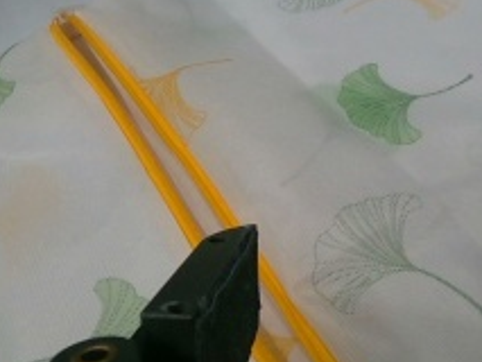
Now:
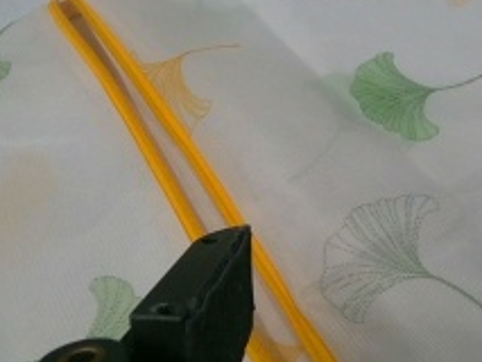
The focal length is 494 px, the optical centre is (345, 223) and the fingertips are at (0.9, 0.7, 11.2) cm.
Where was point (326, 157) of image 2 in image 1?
[316, 161]
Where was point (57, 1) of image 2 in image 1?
[58, 23]
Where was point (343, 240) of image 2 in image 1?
[333, 238]
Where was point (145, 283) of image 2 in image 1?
[148, 284]
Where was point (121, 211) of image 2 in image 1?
[122, 217]
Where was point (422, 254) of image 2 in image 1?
[407, 249]
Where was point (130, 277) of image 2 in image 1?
[132, 278]
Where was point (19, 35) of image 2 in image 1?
[22, 55]
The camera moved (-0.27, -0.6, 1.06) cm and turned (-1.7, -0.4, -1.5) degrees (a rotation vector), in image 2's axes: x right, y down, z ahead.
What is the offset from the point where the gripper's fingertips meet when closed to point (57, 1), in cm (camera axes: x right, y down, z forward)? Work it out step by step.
Same point in image 1: (58, 23)
Lens distortion: small
Corrected for the turn = (58, 23) rotated by (1.7, 0.4, 1.5) degrees = (65, -1)
Parallax in x = 65 − 57 = 8 px, too small to triangulate
Estimated depth ≈ 24.7 cm
Right of the camera ≈ -14.6 cm
Down from the camera ≈ -11.3 cm
From the fingertips = (right, down, depth) − fingertips = (-14.6, -11.3, 24.7) − (0.9, 0.7, 11.2) = (-15.5, -12.0, 13.5) cm
Would closing now pinch that exact spot? no
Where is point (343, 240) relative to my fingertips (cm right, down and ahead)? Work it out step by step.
Same point in image 1: (333, 238)
Lens distortion: small
Corrected for the turn = (333, 238) rotated by (1.7, 0.4, 1.5) degrees = (336, 223)
Parallax in y = 223 − 240 = -17 px
Pixels from centre = 223 − 223 = 0 px
Depth = (focal length × move down − pixels from centre × move ahead) / parallax = (494 × (-0.6) − 0 × 1.06) / (-17) = (-296.4 − 0) / (-17) = -296.4 / (-17) = 17.4 cm
Right of the camera = (x − centre x) × depth / focal length = (343 − 345) × 17.4 / 494 = -0.1 cm
Down from the camera = (y − centre y) × depth / focal length = (240 − 223) × 17.4 / 494 = 0.6 cm
From the fingertips = (right, down, depth) − fingertips = (-0.1, 0.6, 17.4) − (0.9, 0.7, 11.2) = (-1.0, -0.1, 6.2) cm
Would closing now pinch that exact spot? no
